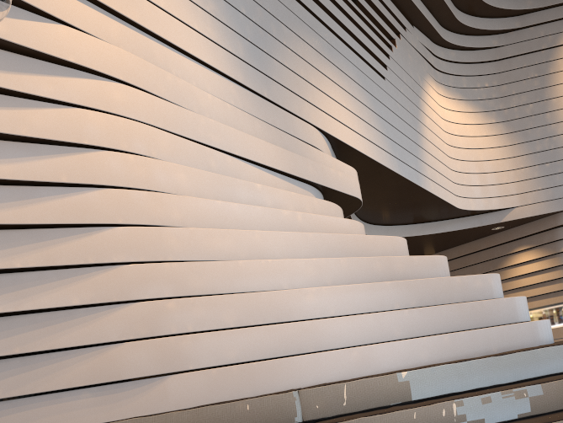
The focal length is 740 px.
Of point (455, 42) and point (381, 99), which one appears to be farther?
point (455, 42)

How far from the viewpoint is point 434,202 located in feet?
31.2

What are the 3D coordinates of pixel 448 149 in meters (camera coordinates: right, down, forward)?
(2.29, -0.84, 10.28)

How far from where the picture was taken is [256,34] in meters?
5.37

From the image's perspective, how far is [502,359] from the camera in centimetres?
397

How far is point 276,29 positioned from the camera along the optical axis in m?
5.72

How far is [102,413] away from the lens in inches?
132

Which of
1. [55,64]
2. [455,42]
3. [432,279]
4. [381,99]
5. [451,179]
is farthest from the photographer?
[455,42]

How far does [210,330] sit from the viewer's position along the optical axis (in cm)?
372

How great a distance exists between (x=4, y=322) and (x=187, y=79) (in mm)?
1786

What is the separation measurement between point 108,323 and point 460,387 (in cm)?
185

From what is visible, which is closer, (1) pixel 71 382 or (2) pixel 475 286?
(1) pixel 71 382

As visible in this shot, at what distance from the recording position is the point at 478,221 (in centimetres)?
1071

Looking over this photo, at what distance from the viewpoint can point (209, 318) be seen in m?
3.65

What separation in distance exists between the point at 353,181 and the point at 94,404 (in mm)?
3366

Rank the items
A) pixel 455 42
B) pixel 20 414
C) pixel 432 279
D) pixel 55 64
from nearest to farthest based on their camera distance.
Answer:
1. pixel 20 414
2. pixel 55 64
3. pixel 432 279
4. pixel 455 42

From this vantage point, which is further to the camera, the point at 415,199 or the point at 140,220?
the point at 415,199

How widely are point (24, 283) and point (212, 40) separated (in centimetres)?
209

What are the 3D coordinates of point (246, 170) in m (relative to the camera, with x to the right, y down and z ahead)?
(-0.21, -0.24, 4.69)

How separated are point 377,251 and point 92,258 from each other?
78.9 inches

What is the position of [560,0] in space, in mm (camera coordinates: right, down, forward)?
(3952, -2960, 10860)

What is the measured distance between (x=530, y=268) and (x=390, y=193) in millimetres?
3869

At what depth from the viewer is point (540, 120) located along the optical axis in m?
10.8
